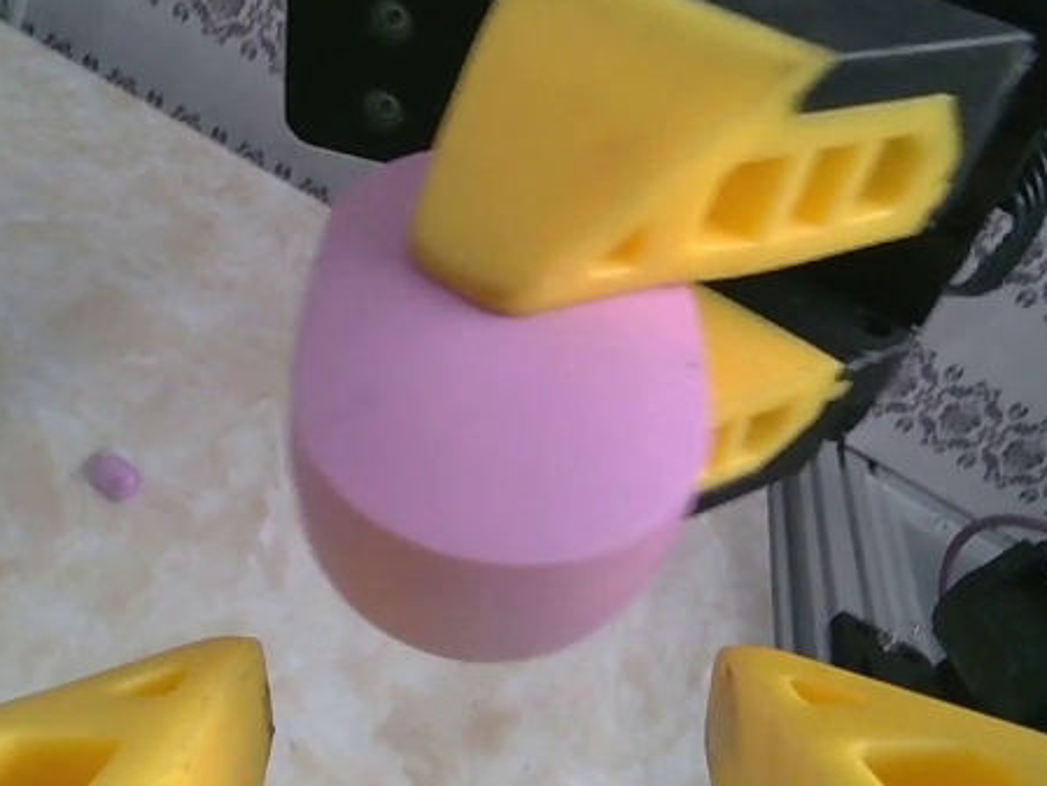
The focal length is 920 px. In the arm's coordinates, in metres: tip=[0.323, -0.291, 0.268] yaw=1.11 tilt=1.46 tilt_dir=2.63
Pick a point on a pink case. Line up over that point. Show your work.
Pink case: pixel (488, 462)
Where the gripper would land: (491, 687)
Offset right in the image: about -0.013 m
Offset up in the image: about 0.003 m
Image right, in the arm's axes = (cos(yaw), sin(yaw)) = (cos(1.11), sin(1.11)) = (0.445, 0.896)
Image up, in the arm's axes = (-sin(yaw), cos(yaw)) = (-0.896, 0.445)
Move = offset right * image right + offset up * image up = -0.013 * (0.445, 0.896) + 0.003 * (-0.896, 0.445) = (-0.008, -0.010) m
New position = tip + move = (0.323, -0.291) + (-0.008, -0.010) = (0.315, -0.301) m
Distance to move = sqrt((-0.008)^2 + (-0.010)^2) = 0.013 m
Lined up before the move (within 0.02 m)? 0.013 < 0.02, so yes
